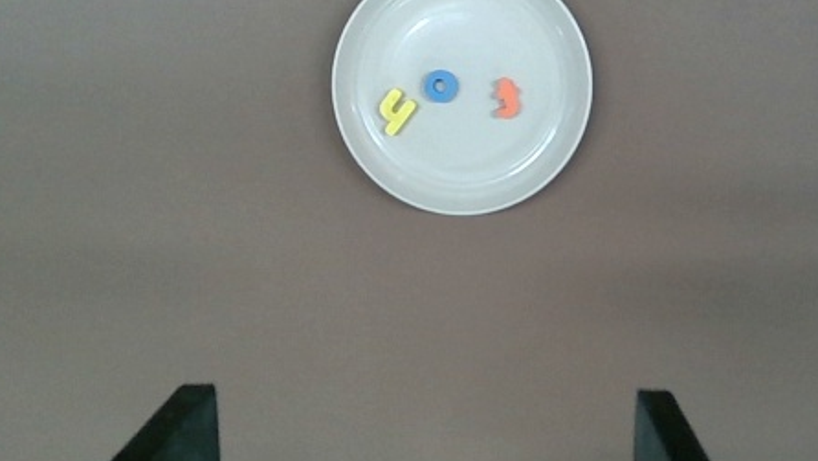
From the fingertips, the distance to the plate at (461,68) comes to 41 cm.
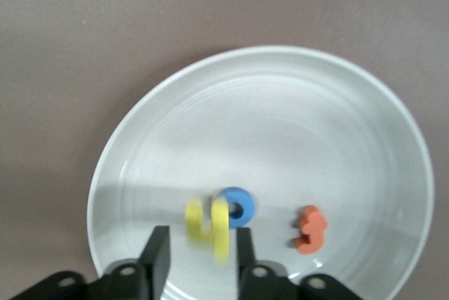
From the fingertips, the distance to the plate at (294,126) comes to 9 cm.
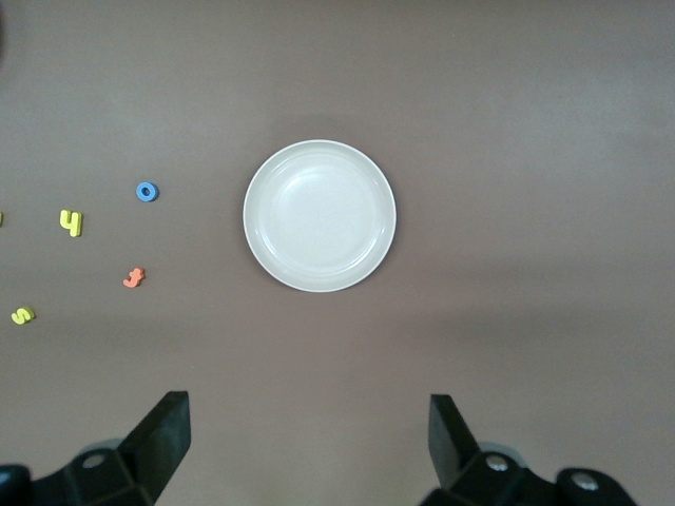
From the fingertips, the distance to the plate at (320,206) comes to 40 cm.
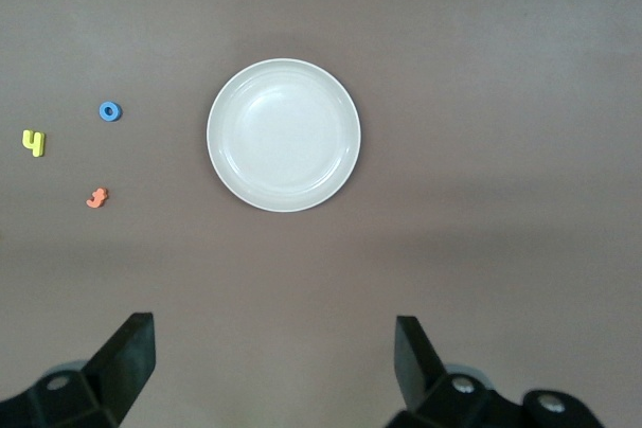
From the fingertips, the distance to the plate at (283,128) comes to 40 cm.
